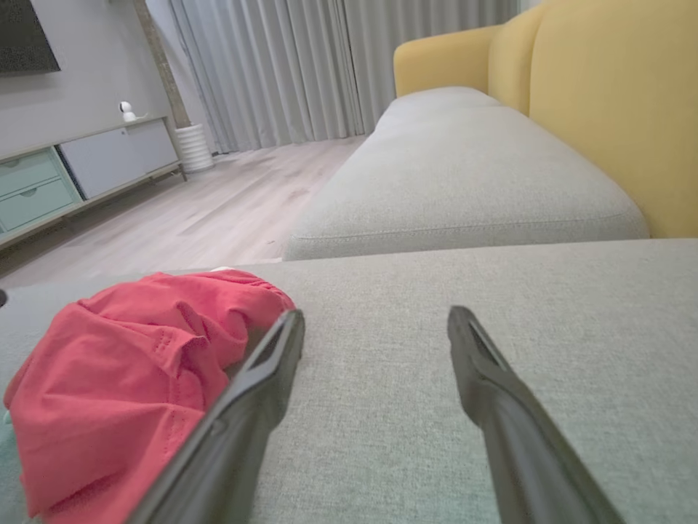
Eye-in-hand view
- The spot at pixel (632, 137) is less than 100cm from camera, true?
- yes
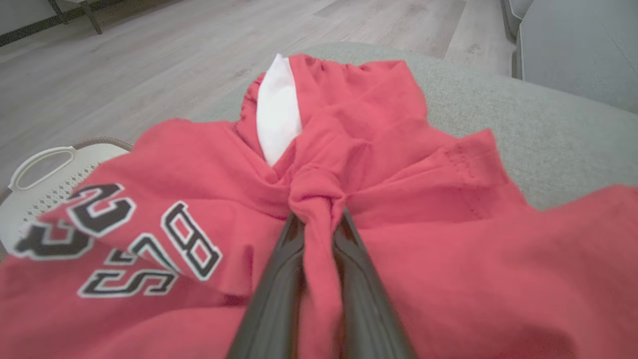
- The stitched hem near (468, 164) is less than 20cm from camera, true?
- yes
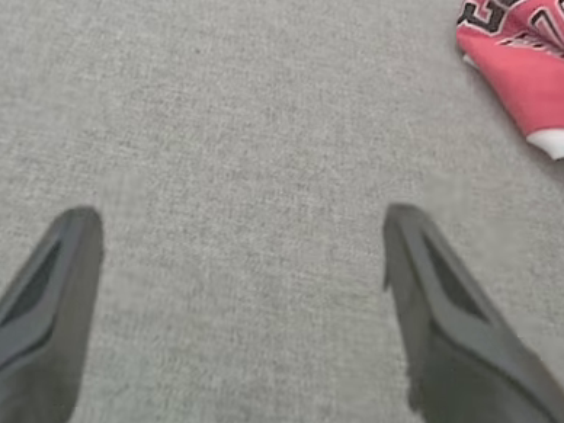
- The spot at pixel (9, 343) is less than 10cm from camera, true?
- yes
